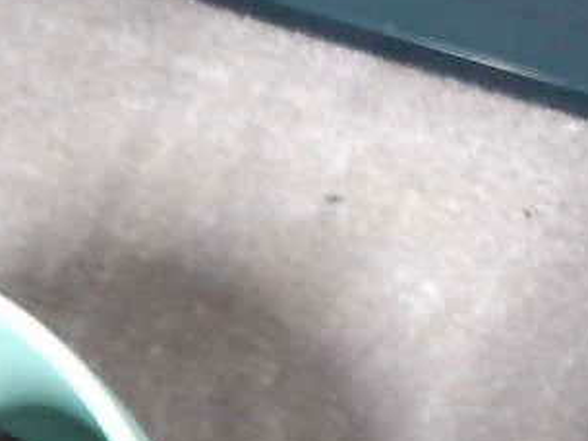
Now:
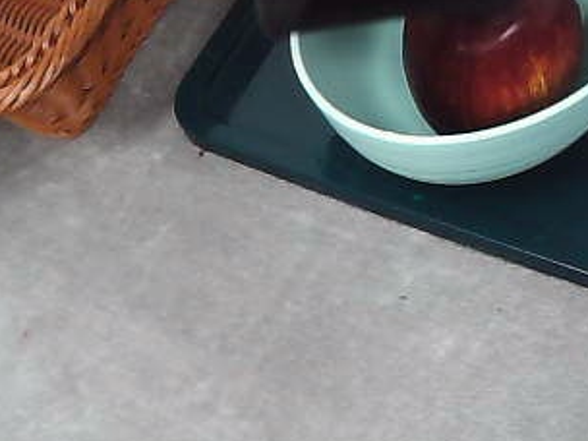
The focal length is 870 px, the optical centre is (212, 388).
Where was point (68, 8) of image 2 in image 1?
out of view
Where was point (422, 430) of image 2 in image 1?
out of view
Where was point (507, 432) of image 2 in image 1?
out of view
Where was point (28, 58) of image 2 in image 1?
out of view
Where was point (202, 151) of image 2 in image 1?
out of view
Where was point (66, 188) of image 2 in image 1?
out of view
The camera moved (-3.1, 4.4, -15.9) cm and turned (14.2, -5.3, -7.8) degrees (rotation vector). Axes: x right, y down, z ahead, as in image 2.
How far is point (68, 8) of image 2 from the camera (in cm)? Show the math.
Same point in image 1: out of view, so can't triangulate
Depth ≈ 35.0 cm
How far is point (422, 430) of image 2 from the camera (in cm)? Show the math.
Same point in image 1: out of view, so can't triangulate
Depth ≈ 30.2 cm
